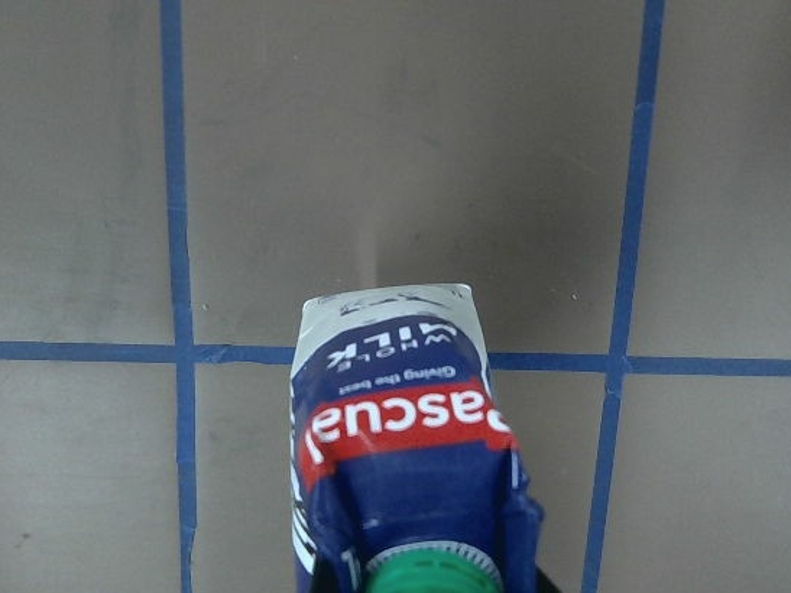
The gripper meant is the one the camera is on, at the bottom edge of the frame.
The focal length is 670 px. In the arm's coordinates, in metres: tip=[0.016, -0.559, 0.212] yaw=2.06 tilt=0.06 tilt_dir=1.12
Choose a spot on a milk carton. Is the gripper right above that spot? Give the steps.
Milk carton: pixel (396, 421)
Where the gripper would land: (425, 589)
Offset right in the picture ≈ -0.007 m
Offset up in the picture ≈ 0.044 m
Picture right, in the arm's axes = (cos(yaw), sin(yaw)) = (cos(2.06), sin(2.06)) = (-0.470, 0.883)
Picture up, in the arm's axes = (-sin(yaw), cos(yaw)) = (-0.883, -0.470)
Move = offset right * picture right + offset up * picture up = -0.007 * (-0.470, 0.883) + 0.044 * (-0.883, -0.470) = (-0.036, -0.027) m
New position = tip + move = (0.016, -0.559) + (-0.036, -0.027) = (-0.020, -0.586) m
Distance to move = sqrt((-0.036)^2 + (-0.027)^2) = 0.045 m
Lined up (within 0.02 m)? 0.045 >= 0.02, so no
